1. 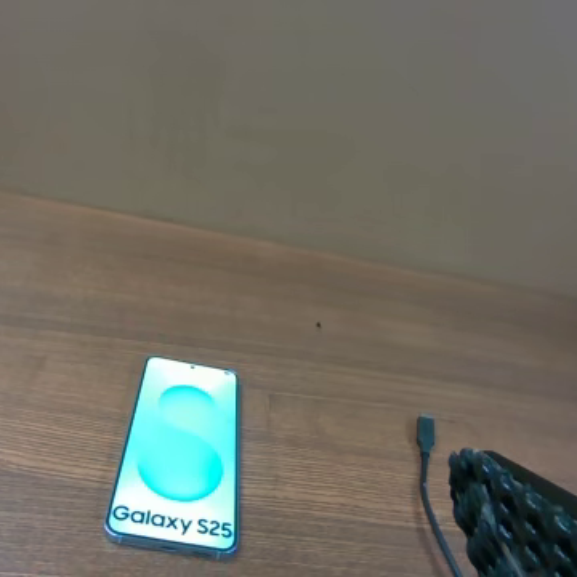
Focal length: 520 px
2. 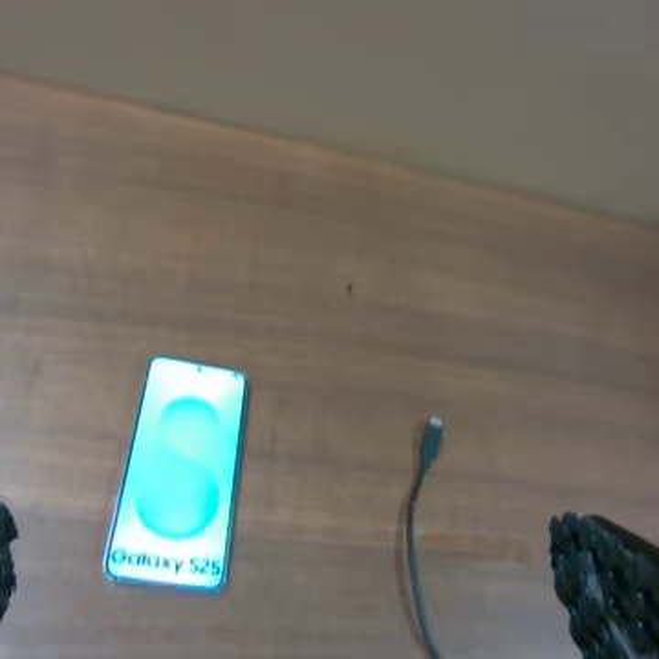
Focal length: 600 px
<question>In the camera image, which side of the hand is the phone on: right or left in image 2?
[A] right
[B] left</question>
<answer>B</answer>
